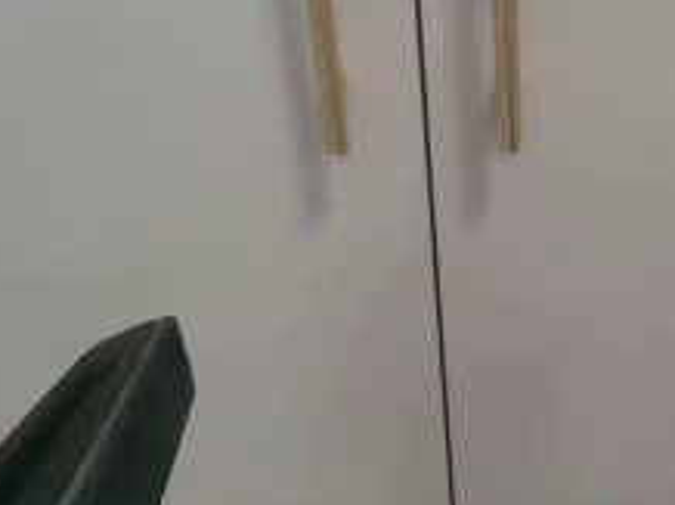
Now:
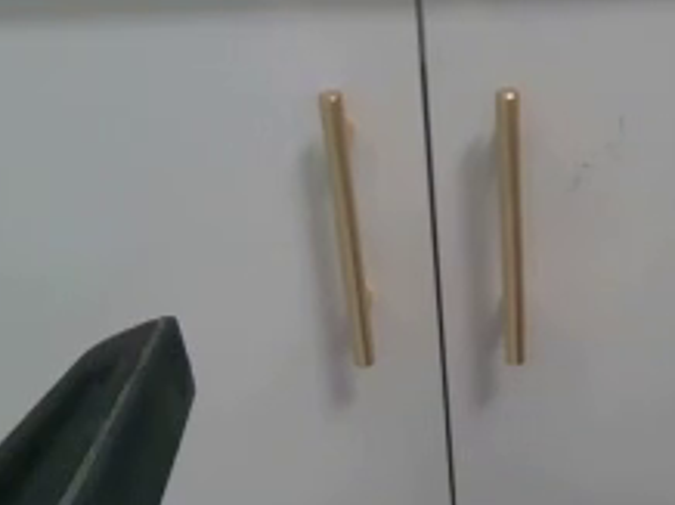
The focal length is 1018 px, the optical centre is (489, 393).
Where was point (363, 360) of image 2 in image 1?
[338, 149]
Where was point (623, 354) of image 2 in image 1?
[631, 154]
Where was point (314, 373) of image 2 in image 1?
[283, 176]
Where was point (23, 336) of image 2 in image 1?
out of view
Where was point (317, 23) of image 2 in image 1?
out of view
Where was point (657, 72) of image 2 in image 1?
out of view
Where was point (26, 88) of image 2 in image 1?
out of view
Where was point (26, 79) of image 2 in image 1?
out of view
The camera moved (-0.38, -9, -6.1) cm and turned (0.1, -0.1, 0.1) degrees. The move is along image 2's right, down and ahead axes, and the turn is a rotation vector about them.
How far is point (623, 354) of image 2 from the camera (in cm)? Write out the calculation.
Match in image 1: (631, 154)
Lens distortion: small
Without the rotation = (631, 154) rotated by (-0.1, 0.1, -0.1) degrees = (632, 156)
Shift in y = 156 - 354 = -198 px
Pixels from centre = 156 - 393 = -237 px
Depth = (focal length * move down - pixels from centre * move ahead) / shift = (1018 * (-9) - (-237) * (-6.1)) / (-198) = (-9162 - 1445.7) / (-198) = -10607.7 / (-198) = 53.6 cm
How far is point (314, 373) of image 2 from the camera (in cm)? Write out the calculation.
Match in image 1: (283, 176)
Lens distortion: small
Without the rotation = (283, 176) rotated by (-0.1, 0.1, -0.1) degrees = (285, 178)
Shift in y = 178 - 373 = -195 px
Pixels from centre = 178 - 393 = -215 px
Depth = (focal length * move down - pixels from centre * move ahead) / shift = (1018 * (-9) - (-215) * (-6.1)) / (-195) = (-9162 - 1311.5) / (-195) = -10473.5 / (-195) = 53.7 cm
